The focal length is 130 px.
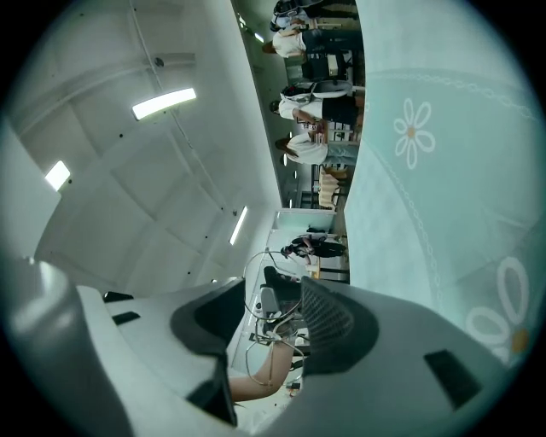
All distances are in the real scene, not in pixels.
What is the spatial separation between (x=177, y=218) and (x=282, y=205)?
3.727 metres

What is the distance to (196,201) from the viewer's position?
295.9 cm

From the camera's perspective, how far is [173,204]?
2.354 m

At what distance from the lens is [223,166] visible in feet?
12.115

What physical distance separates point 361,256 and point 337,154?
6.633ft

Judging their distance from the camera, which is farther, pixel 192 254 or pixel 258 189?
pixel 258 189

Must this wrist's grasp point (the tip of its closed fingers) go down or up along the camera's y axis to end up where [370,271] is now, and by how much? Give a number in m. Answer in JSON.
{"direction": "down", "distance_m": 0.142}

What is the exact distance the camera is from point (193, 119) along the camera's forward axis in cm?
232.8

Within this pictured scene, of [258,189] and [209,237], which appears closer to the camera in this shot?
[209,237]

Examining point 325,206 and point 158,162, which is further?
point 325,206

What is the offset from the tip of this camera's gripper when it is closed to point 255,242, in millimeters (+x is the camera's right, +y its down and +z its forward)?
(-540, 821, 4112)

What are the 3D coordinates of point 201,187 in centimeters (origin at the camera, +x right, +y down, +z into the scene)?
(-180.3, -75.3, 303.5)

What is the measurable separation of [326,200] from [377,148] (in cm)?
275.2

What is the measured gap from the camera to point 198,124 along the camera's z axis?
2505 millimetres

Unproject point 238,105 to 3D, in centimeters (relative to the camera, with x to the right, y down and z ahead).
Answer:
(-79.7, -265.0, 245.5)

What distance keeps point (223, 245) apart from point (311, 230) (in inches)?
123.93

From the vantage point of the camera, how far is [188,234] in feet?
9.113

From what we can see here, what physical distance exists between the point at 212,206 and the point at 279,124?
4.419 m

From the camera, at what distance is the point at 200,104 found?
2381 millimetres

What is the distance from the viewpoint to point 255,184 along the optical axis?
14.477ft

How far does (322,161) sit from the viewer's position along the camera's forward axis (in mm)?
2041

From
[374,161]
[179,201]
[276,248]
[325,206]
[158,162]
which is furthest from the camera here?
[276,248]

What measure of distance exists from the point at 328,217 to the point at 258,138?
10.974ft

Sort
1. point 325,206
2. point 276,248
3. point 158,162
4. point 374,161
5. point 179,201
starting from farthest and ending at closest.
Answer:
point 276,248 > point 325,206 > point 179,201 > point 158,162 > point 374,161

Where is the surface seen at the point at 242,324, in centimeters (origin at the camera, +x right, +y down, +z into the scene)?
(-74.9, 277.8, 269.5)

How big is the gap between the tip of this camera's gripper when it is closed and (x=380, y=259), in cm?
41.3

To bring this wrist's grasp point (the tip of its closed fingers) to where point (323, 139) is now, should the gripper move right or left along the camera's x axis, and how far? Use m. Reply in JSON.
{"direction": "right", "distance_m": 0.869}
